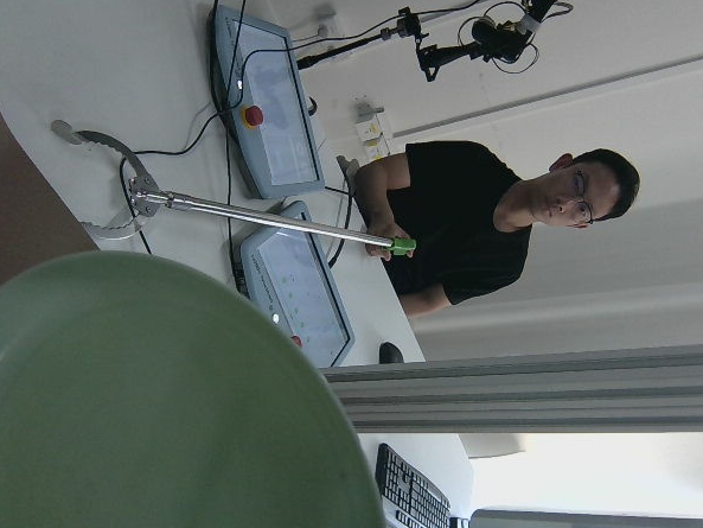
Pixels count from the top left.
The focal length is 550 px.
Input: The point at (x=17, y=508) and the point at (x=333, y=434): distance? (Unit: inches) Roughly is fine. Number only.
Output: 5
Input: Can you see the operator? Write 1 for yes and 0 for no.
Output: 1
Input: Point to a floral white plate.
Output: floral white plate not found
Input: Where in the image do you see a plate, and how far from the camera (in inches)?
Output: (x=147, y=415), 9 inches
